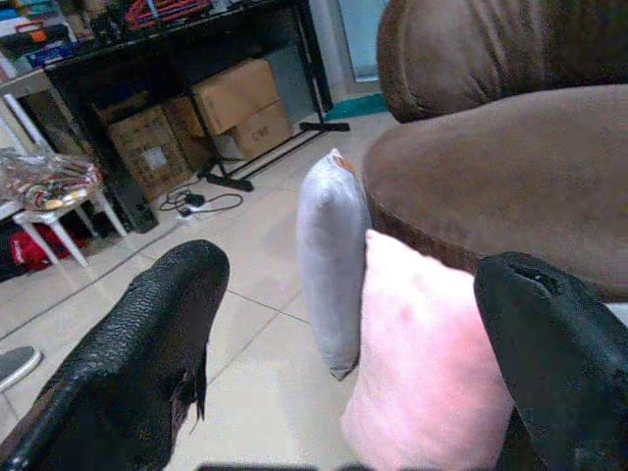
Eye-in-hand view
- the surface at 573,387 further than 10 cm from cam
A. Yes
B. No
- B
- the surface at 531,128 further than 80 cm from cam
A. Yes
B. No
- B
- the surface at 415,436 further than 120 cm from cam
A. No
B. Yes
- A
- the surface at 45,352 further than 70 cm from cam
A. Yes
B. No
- A
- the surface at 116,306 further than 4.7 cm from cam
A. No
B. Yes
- B
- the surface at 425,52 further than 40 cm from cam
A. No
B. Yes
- B
